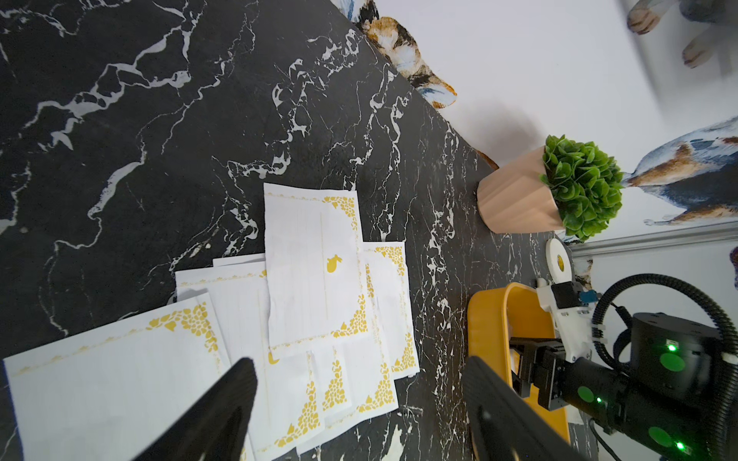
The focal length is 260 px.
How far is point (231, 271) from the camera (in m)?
0.213
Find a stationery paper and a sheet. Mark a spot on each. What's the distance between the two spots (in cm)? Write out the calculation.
Stationery paper: pixel (313, 242), depth ≈ 25.2 cm
Sheet: pixel (383, 255), depth ≈ 31.1 cm
Difference in the image plane ≈ 7.5 cm
Depth difference = 31.1 - 25.2 = 5.9 cm
Distance = sqrt(difference in the image plane^2 + depth difference^2) = sqrt(7.5^2 + 5.9^2) = 9.5 cm
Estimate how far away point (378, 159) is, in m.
0.352
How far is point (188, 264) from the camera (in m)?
0.201
